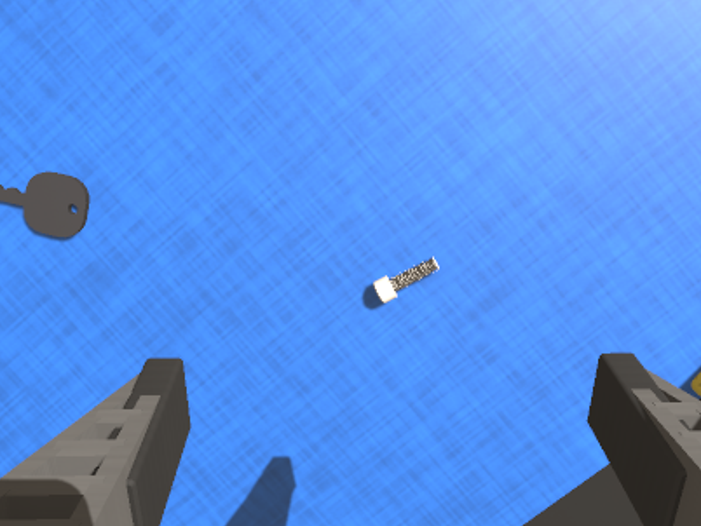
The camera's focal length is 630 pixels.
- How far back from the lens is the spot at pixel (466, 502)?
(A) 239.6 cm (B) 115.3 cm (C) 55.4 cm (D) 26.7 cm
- D
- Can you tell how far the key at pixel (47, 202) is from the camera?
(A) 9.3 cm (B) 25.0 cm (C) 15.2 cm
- B
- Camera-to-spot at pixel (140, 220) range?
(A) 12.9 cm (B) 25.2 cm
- B
